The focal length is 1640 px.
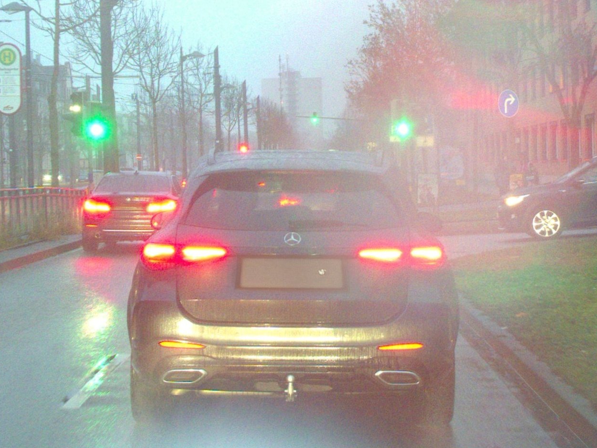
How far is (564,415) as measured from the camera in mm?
8312

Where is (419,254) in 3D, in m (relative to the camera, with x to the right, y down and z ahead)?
(0.62, 0.15, 8.39)

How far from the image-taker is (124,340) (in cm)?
839

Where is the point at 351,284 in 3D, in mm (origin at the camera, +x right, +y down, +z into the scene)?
(272, 308, 8350)

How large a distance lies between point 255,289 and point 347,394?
0.71 metres

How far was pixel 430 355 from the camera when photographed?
27.3 feet

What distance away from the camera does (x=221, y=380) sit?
836 centimetres

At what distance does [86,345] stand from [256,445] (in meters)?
1.00

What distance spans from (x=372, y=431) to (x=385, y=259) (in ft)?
2.86

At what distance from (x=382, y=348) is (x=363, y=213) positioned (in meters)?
0.69

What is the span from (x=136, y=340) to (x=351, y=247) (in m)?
1.19

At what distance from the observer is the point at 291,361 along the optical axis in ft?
27.5

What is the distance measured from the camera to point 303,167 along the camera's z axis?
841 centimetres

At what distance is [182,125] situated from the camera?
8.40 metres

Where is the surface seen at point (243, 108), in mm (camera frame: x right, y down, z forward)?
(-282, -588, 8362)

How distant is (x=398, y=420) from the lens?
836 cm

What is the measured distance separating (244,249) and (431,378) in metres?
1.16

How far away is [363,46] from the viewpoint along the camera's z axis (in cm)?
841
